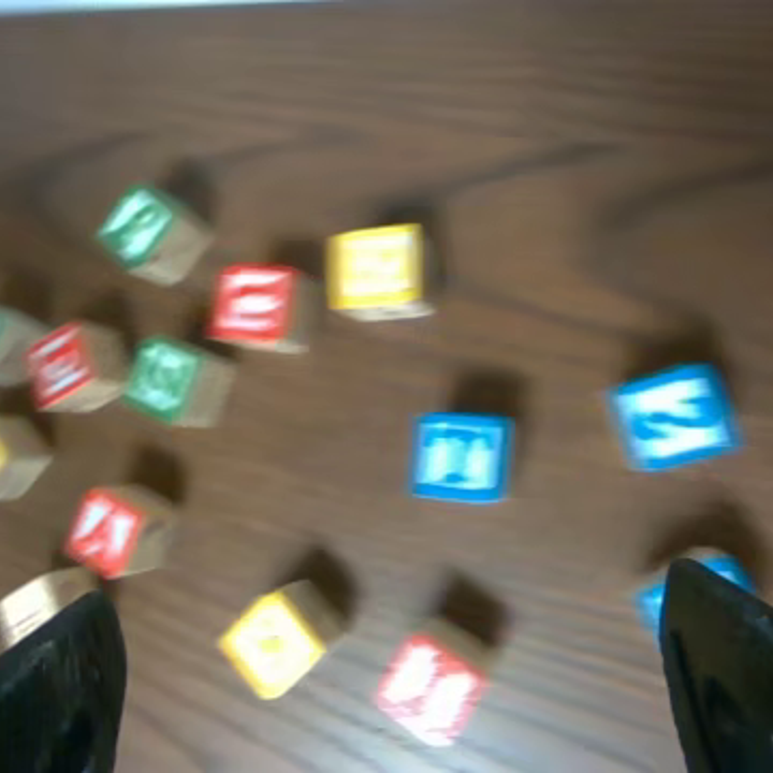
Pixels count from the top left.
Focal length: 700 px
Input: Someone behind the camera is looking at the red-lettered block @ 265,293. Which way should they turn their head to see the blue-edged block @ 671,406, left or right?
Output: Right.
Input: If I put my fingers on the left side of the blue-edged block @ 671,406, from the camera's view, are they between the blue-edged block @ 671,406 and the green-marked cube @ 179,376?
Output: Yes.
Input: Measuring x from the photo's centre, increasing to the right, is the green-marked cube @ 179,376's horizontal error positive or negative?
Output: Negative.
